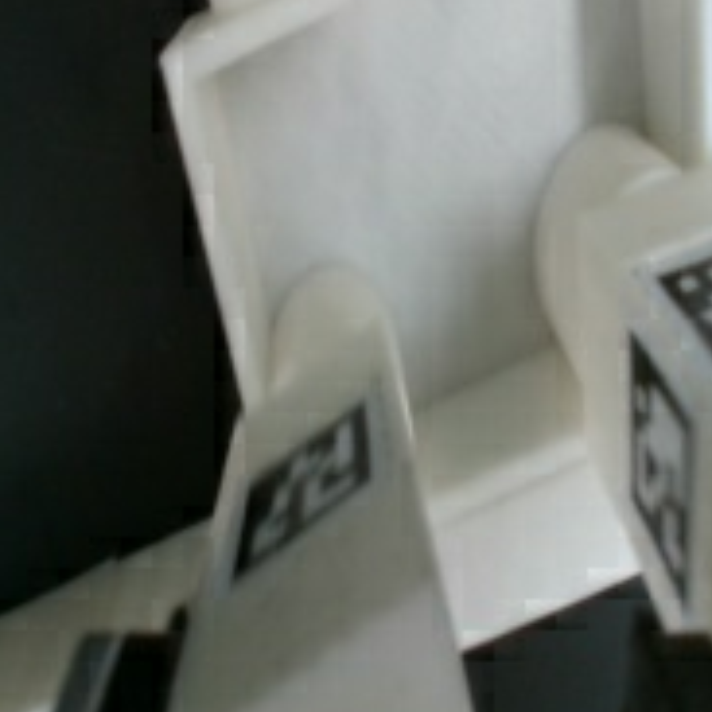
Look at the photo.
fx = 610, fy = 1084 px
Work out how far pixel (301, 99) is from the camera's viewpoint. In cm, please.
13.9 cm
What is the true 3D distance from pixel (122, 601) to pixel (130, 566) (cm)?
0.8 cm
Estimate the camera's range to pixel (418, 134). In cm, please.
14.3 cm
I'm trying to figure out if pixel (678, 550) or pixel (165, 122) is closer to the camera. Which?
Pixel (678, 550)
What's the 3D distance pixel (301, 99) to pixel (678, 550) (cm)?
9.2 cm
